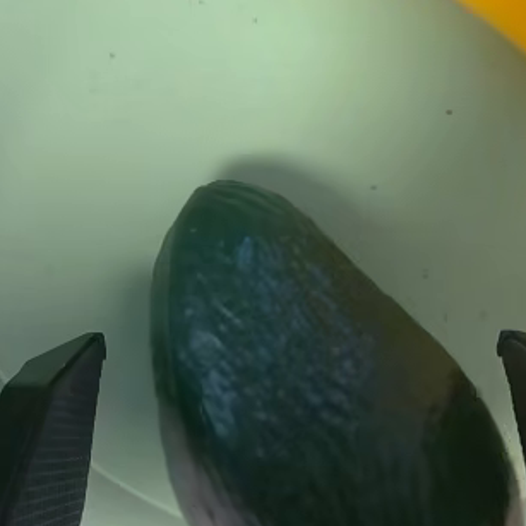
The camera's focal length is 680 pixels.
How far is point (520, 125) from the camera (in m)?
0.145
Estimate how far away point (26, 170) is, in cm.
14.2
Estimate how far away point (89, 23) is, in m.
0.137
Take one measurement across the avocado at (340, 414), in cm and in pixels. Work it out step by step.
Physical size ~ 5.3 cm
Opposite edges: (174, 492), (454, 362)
Size in pixels = sqrt((454 - 174)**2 + (492 - 362)**2) = 309 px
